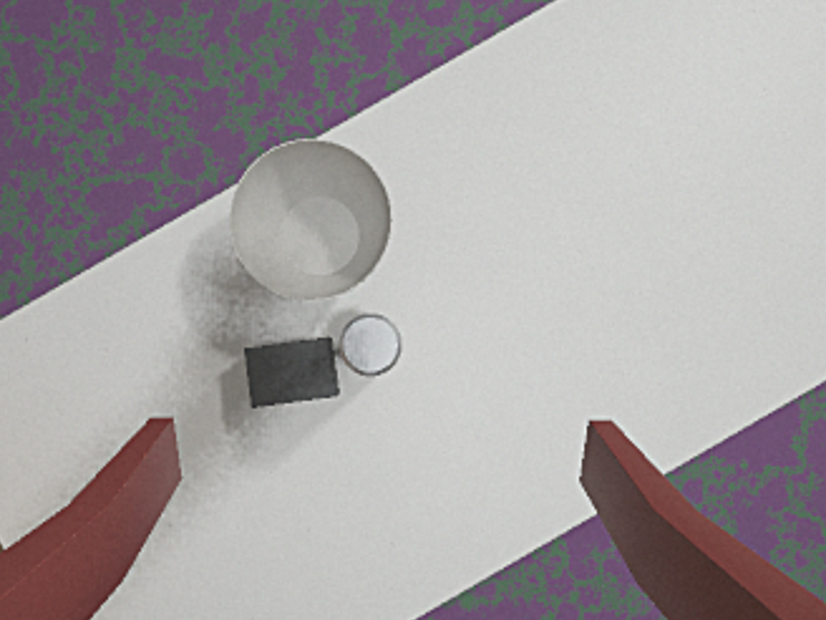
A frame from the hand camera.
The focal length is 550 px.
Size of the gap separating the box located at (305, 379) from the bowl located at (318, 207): 4.1cm
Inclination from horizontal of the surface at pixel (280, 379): 0°
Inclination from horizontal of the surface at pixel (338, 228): 0°
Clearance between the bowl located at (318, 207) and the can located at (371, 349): 2.9cm
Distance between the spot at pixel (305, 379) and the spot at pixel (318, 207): 18.5cm
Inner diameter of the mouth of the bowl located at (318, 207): 15.2cm
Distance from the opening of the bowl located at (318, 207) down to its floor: 7.1cm
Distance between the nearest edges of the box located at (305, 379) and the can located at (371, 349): 1.6cm
